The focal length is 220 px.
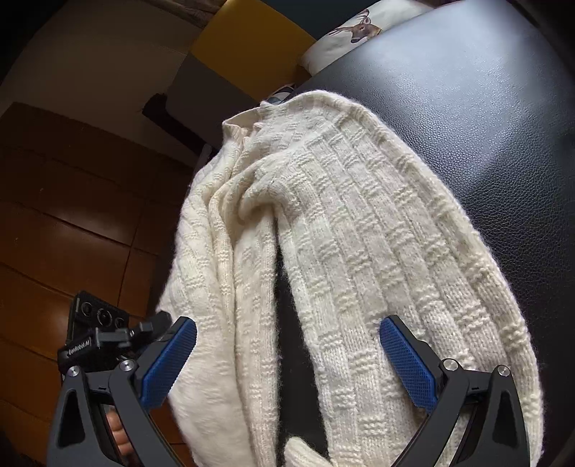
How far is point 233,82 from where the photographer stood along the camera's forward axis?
72.9 cm

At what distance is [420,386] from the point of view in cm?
6.3

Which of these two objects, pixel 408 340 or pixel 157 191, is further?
pixel 157 191

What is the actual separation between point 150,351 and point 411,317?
0.419 feet

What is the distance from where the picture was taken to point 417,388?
0.213 feet

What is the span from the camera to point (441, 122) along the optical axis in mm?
115

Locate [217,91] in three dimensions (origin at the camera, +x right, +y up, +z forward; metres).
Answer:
(-0.318, 0.726, 0.789)

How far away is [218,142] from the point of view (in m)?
1.079

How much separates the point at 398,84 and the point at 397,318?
0.214 m

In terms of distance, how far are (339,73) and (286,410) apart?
405 millimetres

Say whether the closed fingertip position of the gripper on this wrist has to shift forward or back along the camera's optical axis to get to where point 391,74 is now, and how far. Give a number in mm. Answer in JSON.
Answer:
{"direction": "forward", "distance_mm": 35}

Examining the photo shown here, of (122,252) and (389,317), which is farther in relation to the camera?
(122,252)

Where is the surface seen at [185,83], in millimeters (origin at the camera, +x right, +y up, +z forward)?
(-478, 776, 739)

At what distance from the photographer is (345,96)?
21.6 cm

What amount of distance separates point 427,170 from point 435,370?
0.114 meters

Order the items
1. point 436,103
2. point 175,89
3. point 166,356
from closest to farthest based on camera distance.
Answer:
point 166,356 < point 436,103 < point 175,89

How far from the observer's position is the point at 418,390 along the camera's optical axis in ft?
0.206

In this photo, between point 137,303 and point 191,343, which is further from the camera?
point 137,303

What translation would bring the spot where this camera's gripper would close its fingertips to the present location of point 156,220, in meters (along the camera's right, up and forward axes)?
(-0.872, 0.229, 1.159)

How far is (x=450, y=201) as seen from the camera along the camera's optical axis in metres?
0.096

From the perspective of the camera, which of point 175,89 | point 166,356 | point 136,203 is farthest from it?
point 136,203

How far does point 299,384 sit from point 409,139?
7.96 inches

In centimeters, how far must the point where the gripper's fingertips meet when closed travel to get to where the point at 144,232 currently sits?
140.4

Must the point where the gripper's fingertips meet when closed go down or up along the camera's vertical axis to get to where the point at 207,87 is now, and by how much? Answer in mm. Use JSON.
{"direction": "up", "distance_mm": 780}

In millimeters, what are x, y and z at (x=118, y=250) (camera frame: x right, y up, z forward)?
(-987, -6, 1020)

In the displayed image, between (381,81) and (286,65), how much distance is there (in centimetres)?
74.3

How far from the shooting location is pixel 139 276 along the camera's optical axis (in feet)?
3.541
